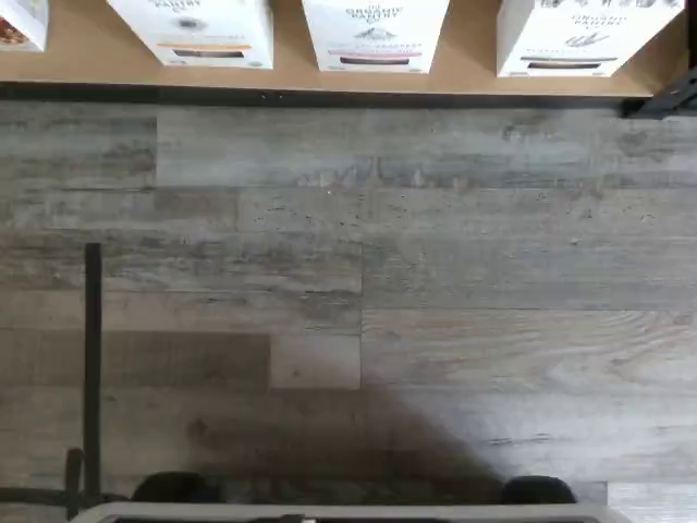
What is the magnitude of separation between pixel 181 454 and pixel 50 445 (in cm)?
15.5

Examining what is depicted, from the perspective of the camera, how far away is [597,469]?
0.759m

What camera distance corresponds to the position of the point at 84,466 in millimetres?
776

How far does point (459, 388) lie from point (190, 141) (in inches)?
17.04

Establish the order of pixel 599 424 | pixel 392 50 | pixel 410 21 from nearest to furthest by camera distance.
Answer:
pixel 410 21
pixel 392 50
pixel 599 424

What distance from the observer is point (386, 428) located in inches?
30.09

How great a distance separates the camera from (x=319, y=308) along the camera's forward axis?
0.773 m

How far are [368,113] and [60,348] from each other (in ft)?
1.505

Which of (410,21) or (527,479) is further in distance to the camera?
(527,479)

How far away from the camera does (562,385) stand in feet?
2.500

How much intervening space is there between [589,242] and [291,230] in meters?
0.351

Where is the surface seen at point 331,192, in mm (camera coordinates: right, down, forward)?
(-31, -97, 781)

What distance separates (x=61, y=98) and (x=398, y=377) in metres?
0.521

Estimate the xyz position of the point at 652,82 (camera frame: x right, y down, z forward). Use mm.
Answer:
(314, -204, 705)

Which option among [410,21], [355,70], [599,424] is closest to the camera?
[410,21]

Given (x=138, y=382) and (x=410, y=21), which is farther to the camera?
(x=138, y=382)

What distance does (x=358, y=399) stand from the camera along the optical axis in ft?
2.515

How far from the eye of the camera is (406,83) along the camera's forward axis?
2.343 ft

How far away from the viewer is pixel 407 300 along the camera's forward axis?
77.0 centimetres

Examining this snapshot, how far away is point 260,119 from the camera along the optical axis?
78.8cm

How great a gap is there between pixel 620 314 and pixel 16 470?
2.395 ft

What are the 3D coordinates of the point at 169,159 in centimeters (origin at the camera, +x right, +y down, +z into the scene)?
(-22.6, -13.6, 78.8)

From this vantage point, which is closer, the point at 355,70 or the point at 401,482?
the point at 355,70
